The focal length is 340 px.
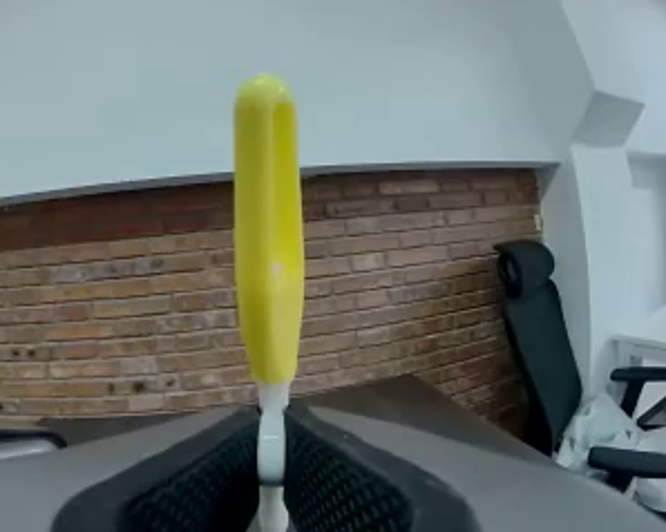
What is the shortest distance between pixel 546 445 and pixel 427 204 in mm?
834

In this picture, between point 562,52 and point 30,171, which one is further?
point 562,52

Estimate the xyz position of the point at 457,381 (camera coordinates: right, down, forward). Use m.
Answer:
(0.443, 0.407, 1.166)

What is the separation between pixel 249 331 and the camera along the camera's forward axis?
0.320 ft

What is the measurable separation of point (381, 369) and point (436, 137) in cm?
74.6

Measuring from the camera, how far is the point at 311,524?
8.7 centimetres

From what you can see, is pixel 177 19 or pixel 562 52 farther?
pixel 562 52

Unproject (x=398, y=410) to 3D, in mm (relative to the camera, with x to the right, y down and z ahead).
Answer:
(178, 379, 868)

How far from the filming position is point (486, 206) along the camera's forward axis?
1.200 meters

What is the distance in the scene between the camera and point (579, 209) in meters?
1.105

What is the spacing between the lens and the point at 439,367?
1.143 meters

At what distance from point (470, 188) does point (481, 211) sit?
0.091 metres

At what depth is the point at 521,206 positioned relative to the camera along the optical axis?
1252 mm

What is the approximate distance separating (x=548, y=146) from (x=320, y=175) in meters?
0.860

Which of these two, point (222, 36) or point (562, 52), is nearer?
point (222, 36)

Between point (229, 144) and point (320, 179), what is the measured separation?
1.038ft

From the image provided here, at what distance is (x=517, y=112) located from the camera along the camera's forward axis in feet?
3.548

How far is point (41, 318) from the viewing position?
786 mm

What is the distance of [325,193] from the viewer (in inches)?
40.39

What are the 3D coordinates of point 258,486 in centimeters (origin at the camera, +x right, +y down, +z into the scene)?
(-2.3, 7.5, 10.3)

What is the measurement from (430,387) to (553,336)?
1.517 feet
